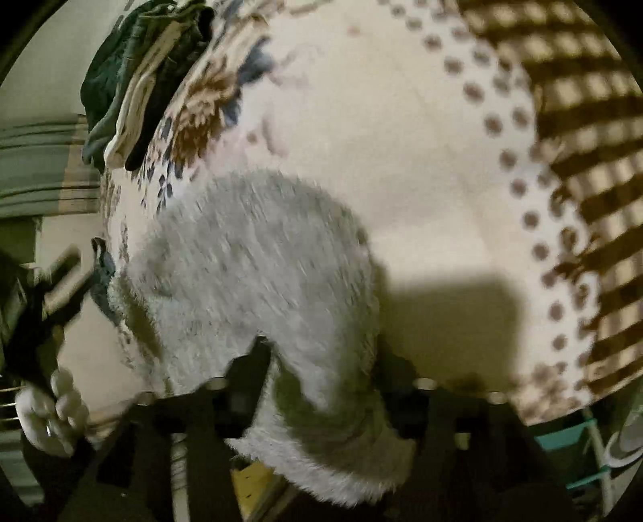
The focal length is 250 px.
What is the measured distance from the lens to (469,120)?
0.087 meters

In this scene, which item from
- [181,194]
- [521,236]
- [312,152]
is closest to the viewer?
[521,236]

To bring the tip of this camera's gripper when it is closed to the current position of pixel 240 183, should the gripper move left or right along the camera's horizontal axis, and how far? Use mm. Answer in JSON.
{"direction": "left", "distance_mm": 55}

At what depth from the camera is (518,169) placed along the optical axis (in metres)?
0.086

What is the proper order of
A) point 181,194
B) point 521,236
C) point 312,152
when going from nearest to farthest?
1. point 521,236
2. point 312,152
3. point 181,194

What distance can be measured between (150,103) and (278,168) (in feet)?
1.131

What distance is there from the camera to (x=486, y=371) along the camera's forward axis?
111mm

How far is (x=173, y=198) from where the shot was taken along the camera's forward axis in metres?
0.246

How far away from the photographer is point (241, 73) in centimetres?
15.4

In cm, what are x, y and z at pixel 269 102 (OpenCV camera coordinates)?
(-3.6, -11.9, 14.2)

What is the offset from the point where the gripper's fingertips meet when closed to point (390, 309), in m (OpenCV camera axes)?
(0.040, -0.015, 0.013)

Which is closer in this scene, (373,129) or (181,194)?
(373,129)

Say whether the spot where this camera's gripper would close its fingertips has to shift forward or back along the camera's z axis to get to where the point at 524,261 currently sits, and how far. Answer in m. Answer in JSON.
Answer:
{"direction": "back", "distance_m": 0.033}

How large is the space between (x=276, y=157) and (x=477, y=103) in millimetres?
125

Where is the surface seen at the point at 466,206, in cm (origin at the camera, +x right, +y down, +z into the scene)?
(7.4, -3.3, 10.7)

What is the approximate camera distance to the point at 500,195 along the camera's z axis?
0.315ft

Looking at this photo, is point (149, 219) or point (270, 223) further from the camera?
point (149, 219)

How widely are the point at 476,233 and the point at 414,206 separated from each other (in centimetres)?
3.6

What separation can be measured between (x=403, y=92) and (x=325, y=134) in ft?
0.168

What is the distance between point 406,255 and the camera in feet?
0.431

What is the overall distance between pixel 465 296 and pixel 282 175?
13.0 cm

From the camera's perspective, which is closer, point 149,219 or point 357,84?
point 357,84

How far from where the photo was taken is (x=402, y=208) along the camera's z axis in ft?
0.402

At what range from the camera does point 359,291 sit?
0.124 m

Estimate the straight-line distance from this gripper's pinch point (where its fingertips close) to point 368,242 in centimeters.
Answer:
6.1

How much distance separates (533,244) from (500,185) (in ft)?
0.116

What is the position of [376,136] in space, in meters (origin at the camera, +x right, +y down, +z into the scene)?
(0.030, -0.071, 0.114)
